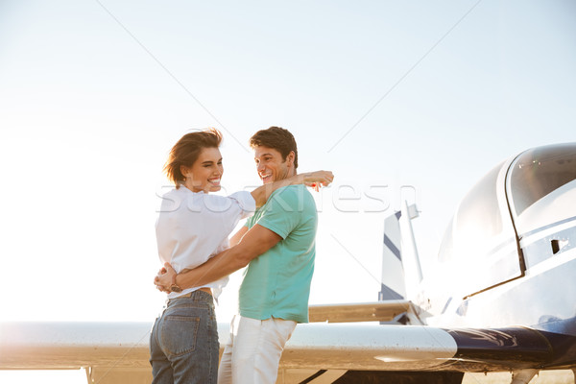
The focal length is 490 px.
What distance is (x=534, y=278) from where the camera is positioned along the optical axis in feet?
13.0

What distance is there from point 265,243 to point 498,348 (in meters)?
2.54

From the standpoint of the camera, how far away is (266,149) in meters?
2.29

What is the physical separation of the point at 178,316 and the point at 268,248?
1.46 ft

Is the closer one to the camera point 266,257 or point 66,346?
point 266,257

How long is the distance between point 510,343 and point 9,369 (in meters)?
3.69

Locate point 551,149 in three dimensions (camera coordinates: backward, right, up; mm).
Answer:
(-4449, 2369, 384)

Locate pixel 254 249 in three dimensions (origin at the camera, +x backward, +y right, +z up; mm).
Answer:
(-2004, -134, -231)

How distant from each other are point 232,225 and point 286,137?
537 mm

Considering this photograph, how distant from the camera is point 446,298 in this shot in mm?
5516

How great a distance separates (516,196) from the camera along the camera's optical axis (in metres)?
4.43

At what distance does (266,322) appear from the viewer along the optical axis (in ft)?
6.38

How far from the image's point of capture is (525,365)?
379cm

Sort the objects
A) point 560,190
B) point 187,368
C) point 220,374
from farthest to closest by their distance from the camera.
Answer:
point 560,190 → point 220,374 → point 187,368

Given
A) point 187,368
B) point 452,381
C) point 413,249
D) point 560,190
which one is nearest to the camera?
point 187,368

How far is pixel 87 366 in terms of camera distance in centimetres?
366

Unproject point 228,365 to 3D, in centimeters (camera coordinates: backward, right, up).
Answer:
(-207, -25, -73)

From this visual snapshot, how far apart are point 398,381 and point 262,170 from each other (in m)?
3.42

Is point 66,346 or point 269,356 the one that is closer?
point 269,356

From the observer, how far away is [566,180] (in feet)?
13.5

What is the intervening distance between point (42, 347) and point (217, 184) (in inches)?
85.1

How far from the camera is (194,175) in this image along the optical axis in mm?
2084

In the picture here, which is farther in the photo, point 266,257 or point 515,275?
point 515,275
